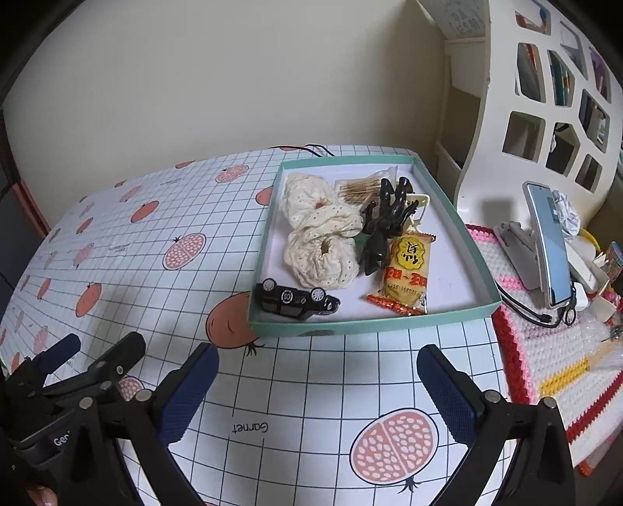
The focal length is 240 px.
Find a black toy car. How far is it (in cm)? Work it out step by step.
Position in the image: (296, 301)
Opposite edges: (252, 293), (337, 309)
Span in pixels = √((337 − 252)² + (309 − 293)²) = 86 px
Real span ≈ 7.4 cm
Depth = focal length × real span / span in pixels = 240 × 7.4 / 86 = 20.7 cm
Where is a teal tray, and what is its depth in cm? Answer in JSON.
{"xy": [374, 325], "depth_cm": 18.5}
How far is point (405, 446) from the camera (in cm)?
13.9
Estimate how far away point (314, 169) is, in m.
0.374
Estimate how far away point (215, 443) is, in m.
0.147
